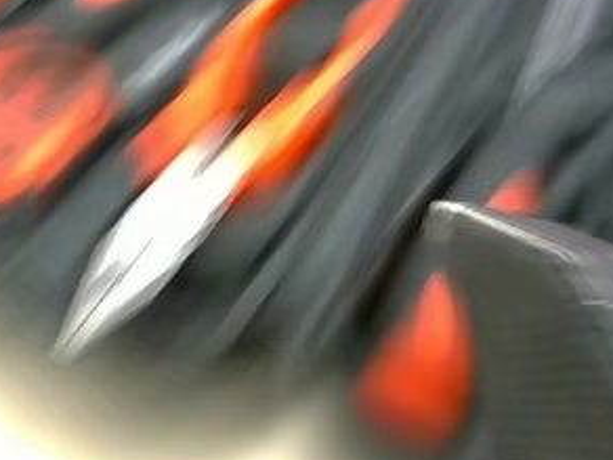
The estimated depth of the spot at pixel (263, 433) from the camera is 181 millimetres.
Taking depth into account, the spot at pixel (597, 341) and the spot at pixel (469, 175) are 137 millimetres apart.
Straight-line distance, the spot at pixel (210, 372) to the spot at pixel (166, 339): 12 millimetres.
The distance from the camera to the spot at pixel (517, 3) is 267 millimetres.
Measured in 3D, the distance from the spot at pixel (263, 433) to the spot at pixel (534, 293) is 109 millimetres.
